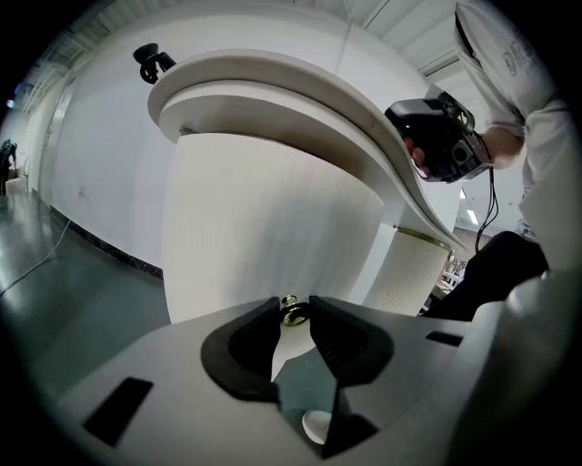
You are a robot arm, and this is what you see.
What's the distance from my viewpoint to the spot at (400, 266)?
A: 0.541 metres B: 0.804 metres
A
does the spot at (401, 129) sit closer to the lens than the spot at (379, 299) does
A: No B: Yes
B
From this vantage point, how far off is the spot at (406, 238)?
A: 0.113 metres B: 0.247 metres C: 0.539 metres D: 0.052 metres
C
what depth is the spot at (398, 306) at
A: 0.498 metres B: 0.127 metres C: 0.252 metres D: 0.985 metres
A
